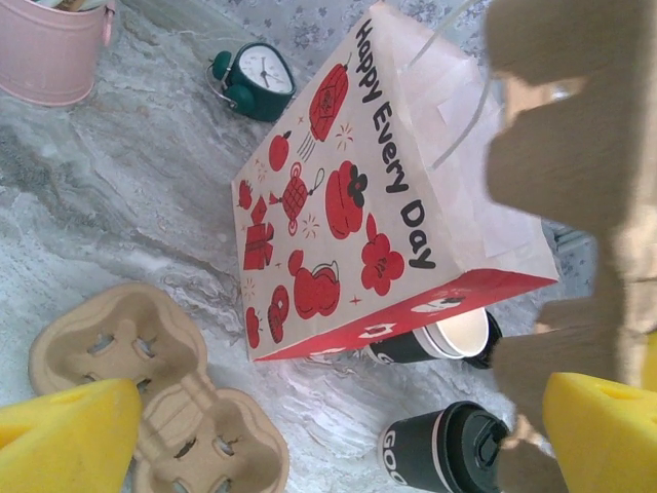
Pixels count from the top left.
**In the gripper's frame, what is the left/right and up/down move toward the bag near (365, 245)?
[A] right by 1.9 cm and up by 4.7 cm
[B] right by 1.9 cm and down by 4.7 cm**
B

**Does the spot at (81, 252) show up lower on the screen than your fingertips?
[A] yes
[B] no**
B

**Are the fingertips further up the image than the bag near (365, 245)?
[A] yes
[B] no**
B

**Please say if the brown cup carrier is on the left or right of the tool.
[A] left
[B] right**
A

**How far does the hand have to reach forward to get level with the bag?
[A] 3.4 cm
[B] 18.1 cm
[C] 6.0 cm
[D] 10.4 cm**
B

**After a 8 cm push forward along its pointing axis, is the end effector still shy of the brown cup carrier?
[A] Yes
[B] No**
A

